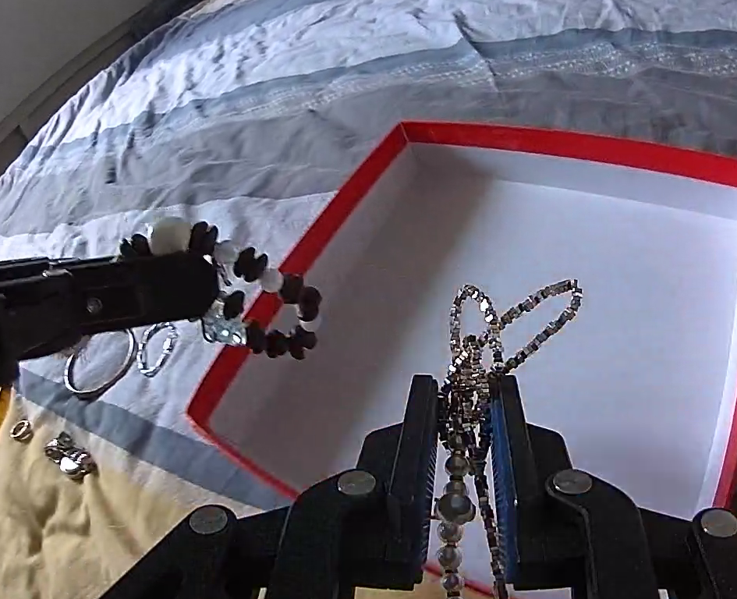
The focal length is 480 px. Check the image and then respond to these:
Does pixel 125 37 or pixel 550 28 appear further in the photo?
pixel 125 37

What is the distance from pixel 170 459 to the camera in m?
0.240

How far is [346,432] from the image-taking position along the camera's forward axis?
8.29 inches

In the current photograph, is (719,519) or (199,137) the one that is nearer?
(719,519)

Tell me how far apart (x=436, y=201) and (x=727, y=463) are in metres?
0.207

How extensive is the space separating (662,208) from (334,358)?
18.4cm

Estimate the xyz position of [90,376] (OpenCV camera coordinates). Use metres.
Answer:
(-0.209, 0.058, 0.311)

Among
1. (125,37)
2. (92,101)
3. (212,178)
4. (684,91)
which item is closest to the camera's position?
(684,91)

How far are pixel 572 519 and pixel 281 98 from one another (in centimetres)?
52.1

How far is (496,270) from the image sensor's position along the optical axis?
0.232m

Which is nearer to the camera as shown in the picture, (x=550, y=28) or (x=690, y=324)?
(x=690, y=324)

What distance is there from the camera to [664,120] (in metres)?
0.257

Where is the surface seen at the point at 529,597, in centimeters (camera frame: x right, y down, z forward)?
(4.8, 10.1, 13.2)

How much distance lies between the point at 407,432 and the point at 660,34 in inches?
18.29

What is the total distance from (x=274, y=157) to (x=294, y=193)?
75mm

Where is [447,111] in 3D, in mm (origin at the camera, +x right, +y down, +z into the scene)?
(58, -146, 352)

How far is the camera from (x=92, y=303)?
0.107m

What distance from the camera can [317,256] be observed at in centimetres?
24.8

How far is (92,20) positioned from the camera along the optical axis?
1.515 meters

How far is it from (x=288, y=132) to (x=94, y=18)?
1842 mm

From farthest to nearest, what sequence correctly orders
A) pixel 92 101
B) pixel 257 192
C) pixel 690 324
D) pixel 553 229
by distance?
1. pixel 92 101
2. pixel 257 192
3. pixel 553 229
4. pixel 690 324

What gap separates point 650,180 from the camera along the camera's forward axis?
20.5 centimetres

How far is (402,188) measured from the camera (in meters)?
0.285
